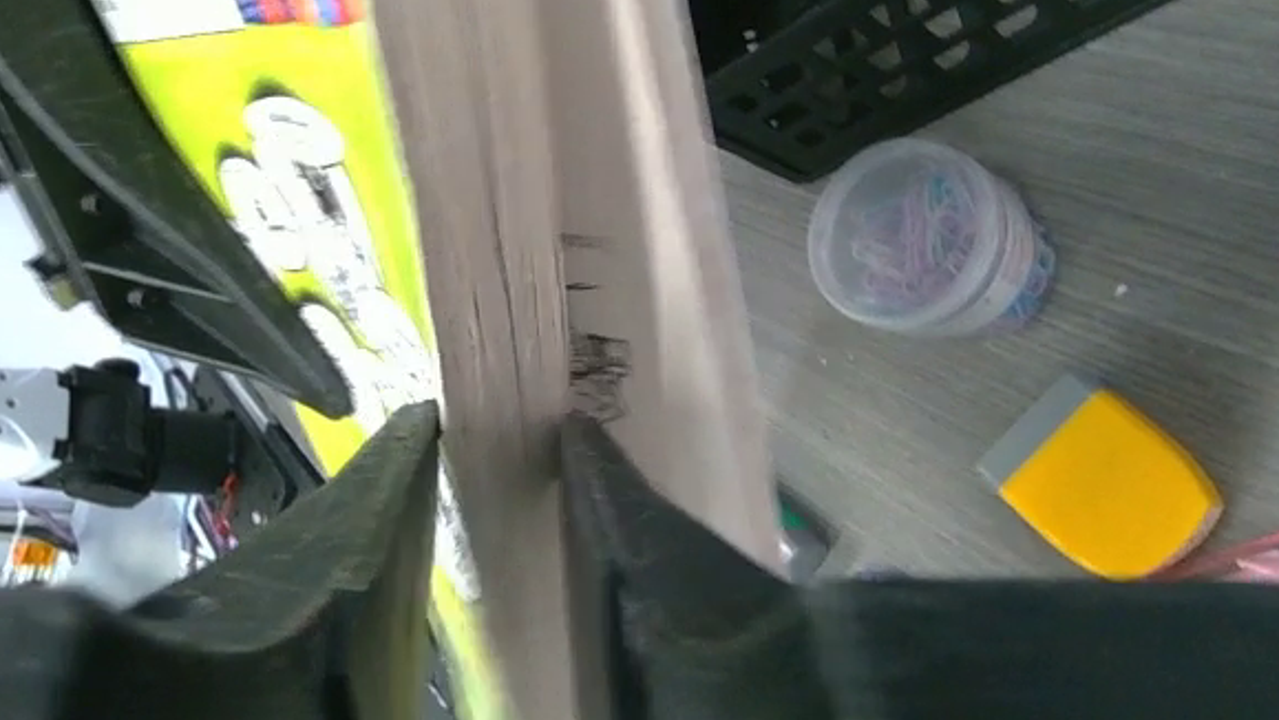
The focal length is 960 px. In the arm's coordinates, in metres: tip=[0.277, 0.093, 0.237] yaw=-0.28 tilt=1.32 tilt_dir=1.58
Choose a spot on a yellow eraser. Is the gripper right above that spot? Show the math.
Yellow eraser: pixel (1110, 489)
Going straight down, the gripper lands at: (1017, 521)
Gap right in the image ≈ 0.026 m
Gap up in the image ≈ 0.007 m
Image right, in the arm's axes = (cos(yaw), sin(yaw)) = (cos(-0.28), sin(-0.28)) = (0.961, -0.276)
Image up, in the arm's axes = (-sin(yaw), cos(yaw)) = (0.276, 0.961)
Move = gap right · image right + gap up · image up = 0.026 · (0.961, -0.276) + 0.007 · (0.276, 0.961) = (0.027, 0.000) m
Target = tip + move = (0.277, 0.093) + (0.027, 0.000) = (0.304, 0.093) m
Distance to move = √(0.027² + 0.000²) = 0.027 m
Lined up (within 0.02 m)? 0.027 ≥ 0.02, so no
